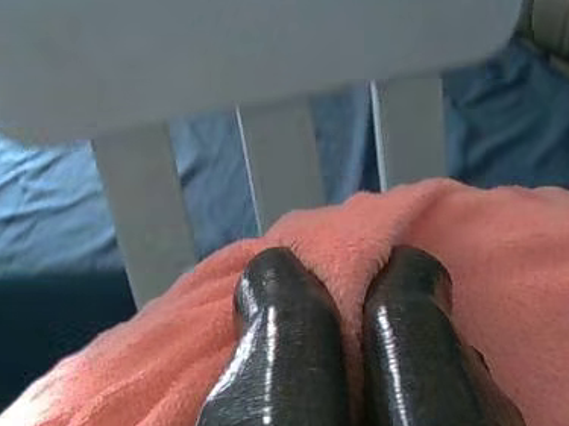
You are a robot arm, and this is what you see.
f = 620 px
In the depth comparison of the point at <539, 197> and the point at <380, 216>, the closer one is the point at <380, 216>.
The vector from the point at <196, 328> to the point at <430, 75> has a length of 325 millimetres.
Straight-line distance, the point at <539, 197> to the point at <154, 384>: 92 millimetres.
Relative to the camera, the point at <430, 75> sits at a depth of 399 millimetres.
The depth of the point at <154, 384> is 103 millimetres.
The distance from the camera to the point at <12, 68> minus the distance to the point at <424, 223> comes out to 195 millimetres.
The estimated depth of the point at <196, 328> from the camera is 112 millimetres.
